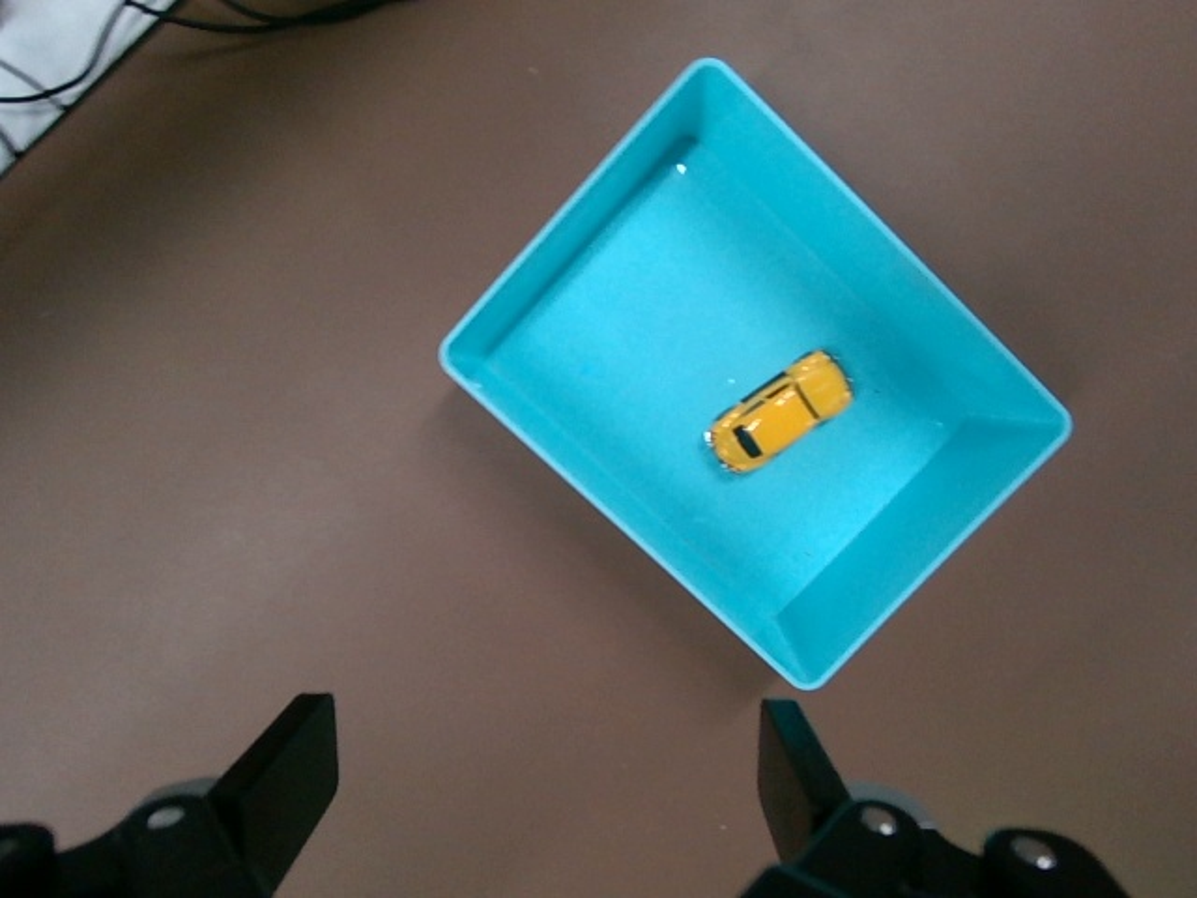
to get centred horizontally in the frame, the small yellow car needs to go left.
For the teal bin near (713, 257) versus the small yellow car in the camera frame, the vertical direction is up.
